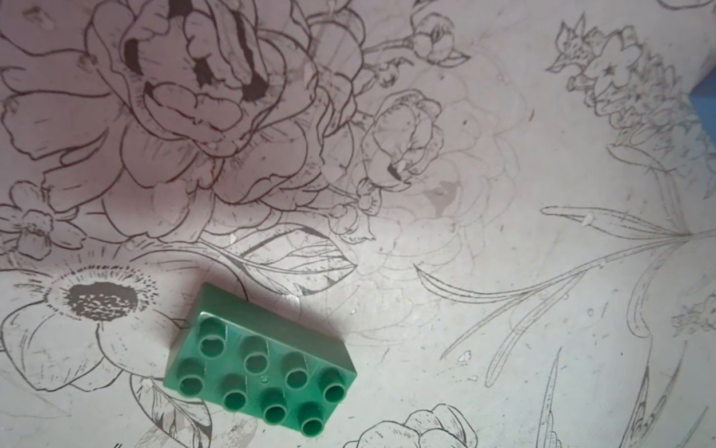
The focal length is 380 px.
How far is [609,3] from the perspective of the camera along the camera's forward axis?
150 mm

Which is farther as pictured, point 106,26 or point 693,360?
point 693,360

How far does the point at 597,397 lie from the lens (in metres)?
0.217

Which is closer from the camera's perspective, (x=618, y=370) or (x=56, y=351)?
(x=56, y=351)

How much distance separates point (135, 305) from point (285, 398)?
63 millimetres

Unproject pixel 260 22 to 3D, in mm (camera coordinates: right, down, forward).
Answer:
(-30, -56, 118)

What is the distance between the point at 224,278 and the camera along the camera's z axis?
0.449ft

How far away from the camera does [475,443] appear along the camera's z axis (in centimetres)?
20.3

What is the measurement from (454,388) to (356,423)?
1.96 inches

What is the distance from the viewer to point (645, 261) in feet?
0.636

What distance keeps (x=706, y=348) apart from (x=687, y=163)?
0.365ft

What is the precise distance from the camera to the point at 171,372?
120 mm

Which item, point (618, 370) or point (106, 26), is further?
point (618, 370)

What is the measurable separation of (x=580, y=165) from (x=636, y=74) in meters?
0.034

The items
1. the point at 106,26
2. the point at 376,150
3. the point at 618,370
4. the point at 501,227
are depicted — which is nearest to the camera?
the point at 106,26

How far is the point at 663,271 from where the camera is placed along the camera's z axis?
19.9 centimetres

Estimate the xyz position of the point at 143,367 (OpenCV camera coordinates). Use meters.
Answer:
(-0.084, 0.052, 0.137)

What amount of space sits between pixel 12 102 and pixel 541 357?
0.230m

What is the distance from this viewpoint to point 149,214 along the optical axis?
0.403 ft

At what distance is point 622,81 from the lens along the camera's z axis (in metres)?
0.161

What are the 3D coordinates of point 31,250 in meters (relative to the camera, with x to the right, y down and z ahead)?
(-0.107, 0.008, 0.115)

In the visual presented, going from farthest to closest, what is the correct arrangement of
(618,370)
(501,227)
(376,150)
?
(618,370) > (501,227) > (376,150)

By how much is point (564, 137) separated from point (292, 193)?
0.106 metres
